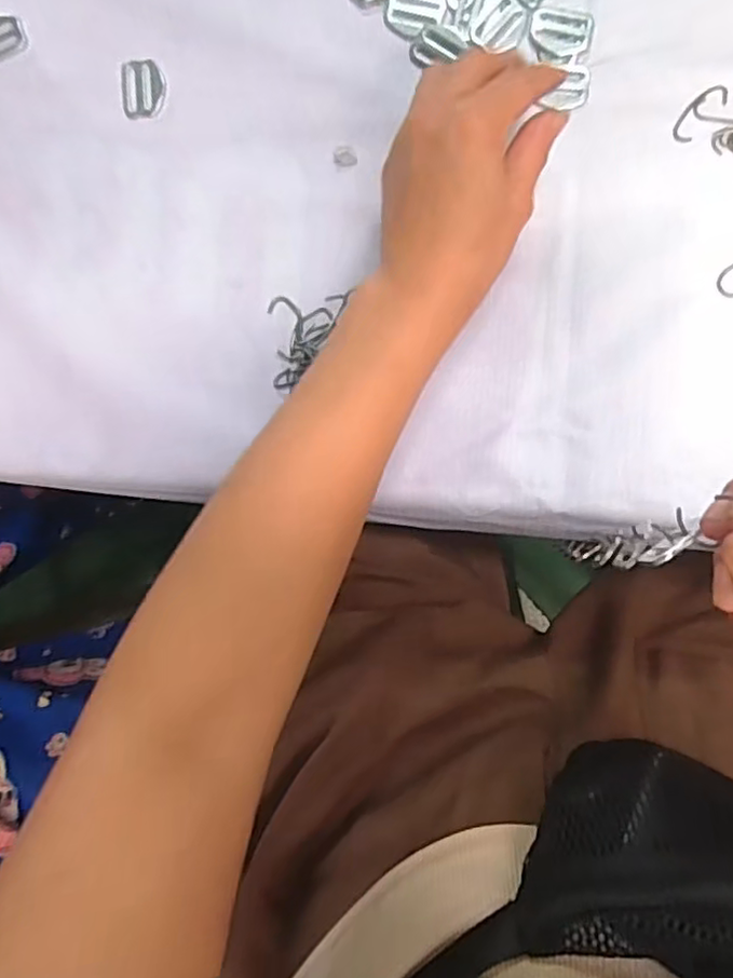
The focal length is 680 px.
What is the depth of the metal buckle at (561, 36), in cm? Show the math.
Edge pixels: (528, 36), (592, 36)
Actual size ≈ 3.5 cm
Apparent size = 592 - 528 = 64 px
Depth = focal length · actual size / apparent size = 680 · 3.5 / 64 = 37.2 cm
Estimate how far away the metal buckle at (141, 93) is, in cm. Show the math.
Edge pixels: (143, 59), (143, 119)
Actual size ≈ 3.4 cm
Apparent size = 119 - 59 = 60 px
Depth = focal length · actual size / apparent size = 680 · 3.4 / 60 = 38.5 cm
